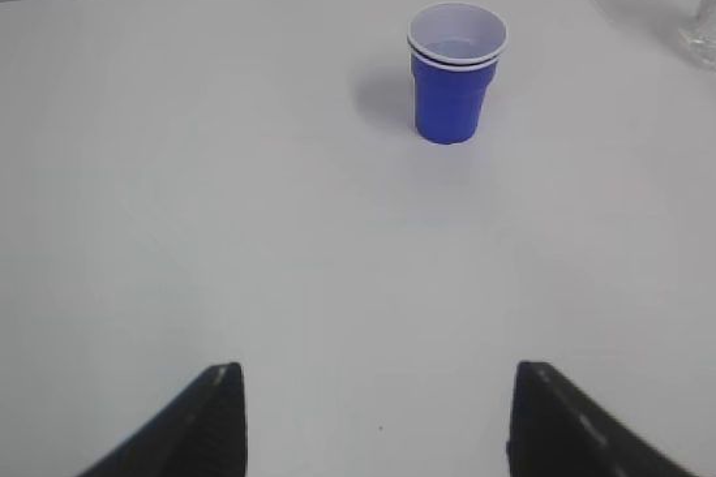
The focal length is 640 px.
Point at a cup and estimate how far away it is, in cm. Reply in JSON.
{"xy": [455, 73], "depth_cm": 43.9}
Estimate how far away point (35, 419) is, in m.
0.364
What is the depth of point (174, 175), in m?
0.482
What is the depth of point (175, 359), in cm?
38.7
